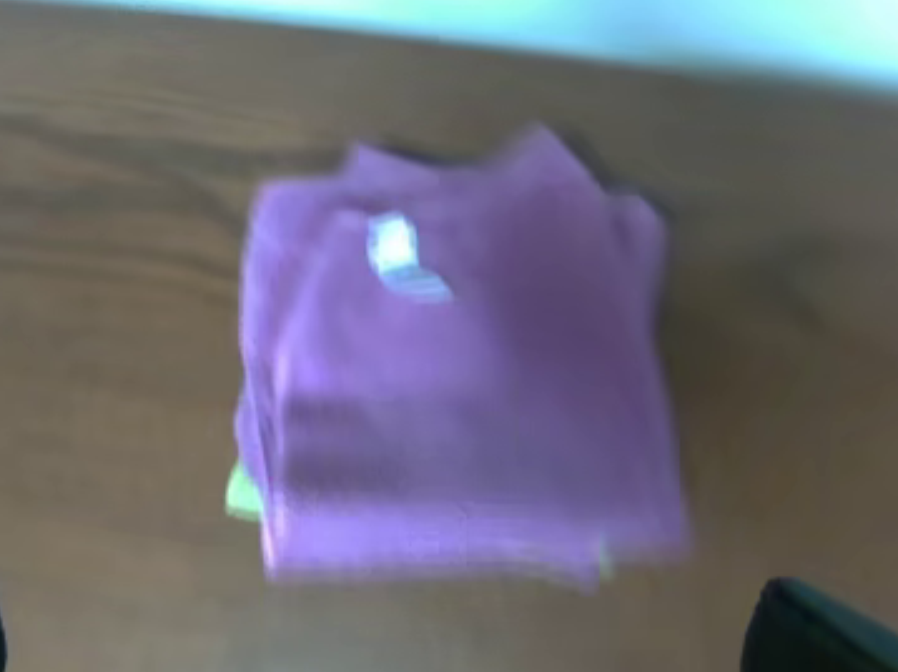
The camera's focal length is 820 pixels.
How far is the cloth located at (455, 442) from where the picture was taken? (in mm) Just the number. 287
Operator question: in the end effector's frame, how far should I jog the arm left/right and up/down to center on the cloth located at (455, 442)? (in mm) right: 32; down: 90
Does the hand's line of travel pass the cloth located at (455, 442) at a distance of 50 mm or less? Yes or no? no
